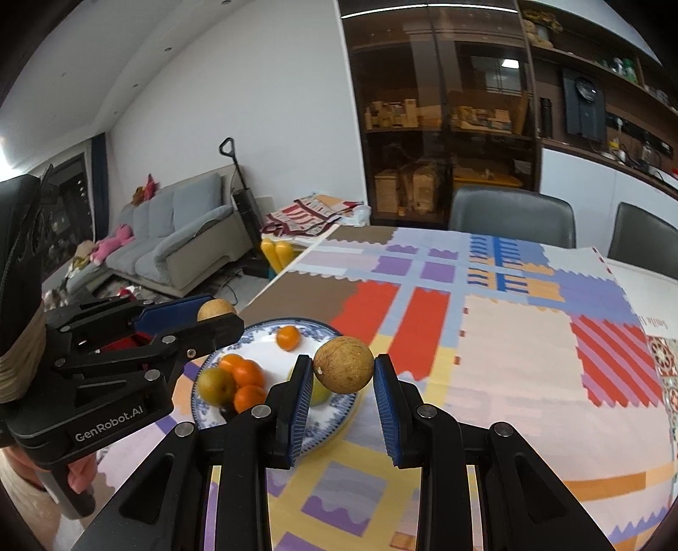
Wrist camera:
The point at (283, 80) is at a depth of 4 ft.
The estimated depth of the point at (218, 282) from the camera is 7 ft.
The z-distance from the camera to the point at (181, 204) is 7 ft.
